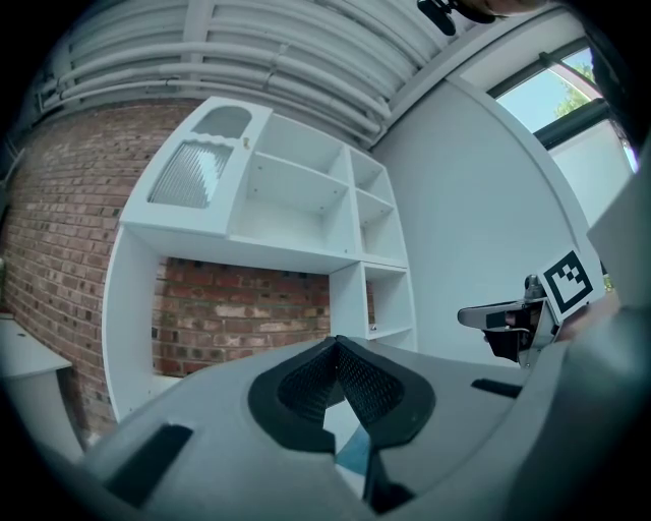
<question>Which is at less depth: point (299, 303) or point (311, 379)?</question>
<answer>Point (311, 379), I think.</answer>
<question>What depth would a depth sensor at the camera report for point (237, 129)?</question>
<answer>Roughly 386 mm from the viewpoint.</answer>
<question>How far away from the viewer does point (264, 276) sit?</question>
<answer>Close to 624 mm.</answer>
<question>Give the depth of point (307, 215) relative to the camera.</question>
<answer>It's 739 mm away.</answer>
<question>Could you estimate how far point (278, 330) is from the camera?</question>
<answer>It's 588 mm away.</answer>
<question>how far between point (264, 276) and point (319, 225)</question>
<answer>I'd say 358 mm.</answer>
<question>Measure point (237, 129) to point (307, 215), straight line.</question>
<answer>That's roughly 467 mm.</answer>
